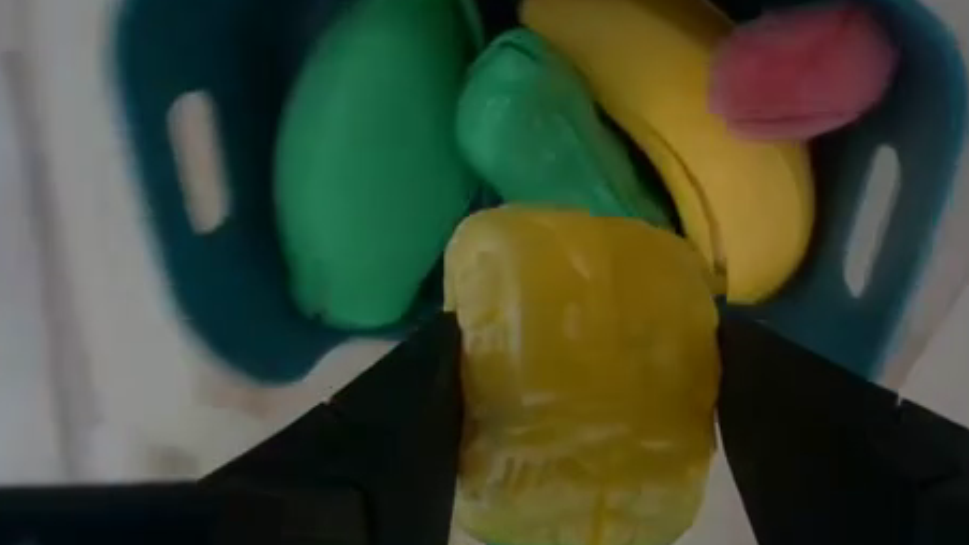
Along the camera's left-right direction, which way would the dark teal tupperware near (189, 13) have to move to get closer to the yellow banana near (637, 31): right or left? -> right
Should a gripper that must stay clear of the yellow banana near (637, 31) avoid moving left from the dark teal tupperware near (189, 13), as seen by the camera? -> no
